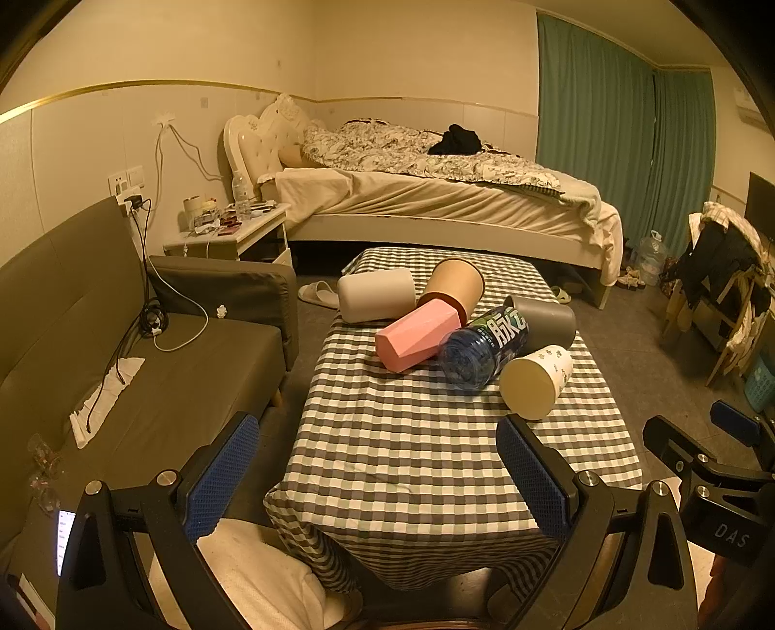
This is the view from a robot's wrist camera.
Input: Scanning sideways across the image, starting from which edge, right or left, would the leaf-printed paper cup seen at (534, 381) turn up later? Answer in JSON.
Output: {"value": "left"}
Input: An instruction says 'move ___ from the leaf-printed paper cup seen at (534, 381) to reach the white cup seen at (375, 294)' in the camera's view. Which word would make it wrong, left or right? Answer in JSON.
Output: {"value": "right"}
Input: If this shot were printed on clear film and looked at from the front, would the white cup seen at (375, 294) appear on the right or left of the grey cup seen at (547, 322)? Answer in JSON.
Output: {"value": "left"}
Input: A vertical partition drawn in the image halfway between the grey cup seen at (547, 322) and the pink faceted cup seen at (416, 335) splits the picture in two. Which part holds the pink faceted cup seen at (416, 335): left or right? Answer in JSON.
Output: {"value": "left"}
